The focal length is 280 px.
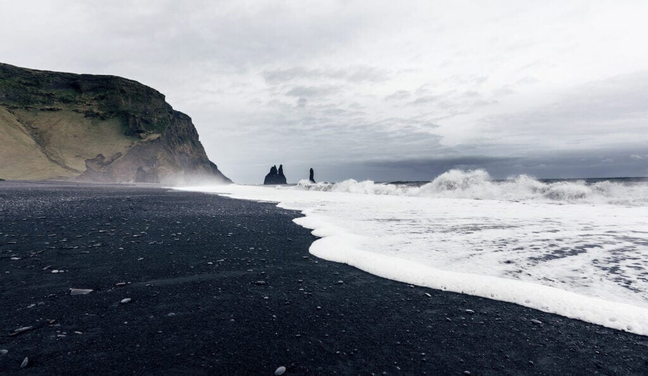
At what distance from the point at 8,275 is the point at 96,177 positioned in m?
71.6

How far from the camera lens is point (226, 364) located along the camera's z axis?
225cm

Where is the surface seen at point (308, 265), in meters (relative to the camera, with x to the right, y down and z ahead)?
(-0.28, 1.39, 4.99)

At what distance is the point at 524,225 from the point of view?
9.51 m

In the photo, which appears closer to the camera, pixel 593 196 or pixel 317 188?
pixel 593 196

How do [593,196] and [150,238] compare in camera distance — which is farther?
[593,196]

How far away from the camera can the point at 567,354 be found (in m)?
2.55

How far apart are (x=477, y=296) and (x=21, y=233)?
9.56 m

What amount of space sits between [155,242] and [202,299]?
348cm

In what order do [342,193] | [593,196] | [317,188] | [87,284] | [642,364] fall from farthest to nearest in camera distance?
[317,188] > [342,193] > [593,196] > [87,284] > [642,364]

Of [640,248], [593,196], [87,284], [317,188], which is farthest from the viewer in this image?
[317,188]

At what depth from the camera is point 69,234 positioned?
659cm

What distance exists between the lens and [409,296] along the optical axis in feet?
12.5

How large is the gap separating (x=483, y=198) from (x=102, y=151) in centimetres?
7691

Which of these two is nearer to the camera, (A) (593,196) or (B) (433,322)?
(B) (433,322)

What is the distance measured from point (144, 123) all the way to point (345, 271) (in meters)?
89.3

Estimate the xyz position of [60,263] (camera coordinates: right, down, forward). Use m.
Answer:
(-4.36, 1.25, 4.62)

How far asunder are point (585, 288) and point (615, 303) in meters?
0.51

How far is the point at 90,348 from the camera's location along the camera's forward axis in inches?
94.6

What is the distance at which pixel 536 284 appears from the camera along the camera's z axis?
4.07 metres

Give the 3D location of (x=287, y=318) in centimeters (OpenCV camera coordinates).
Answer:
(-40, 143, 305)

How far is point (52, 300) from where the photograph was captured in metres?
3.29

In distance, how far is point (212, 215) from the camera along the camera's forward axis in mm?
10719
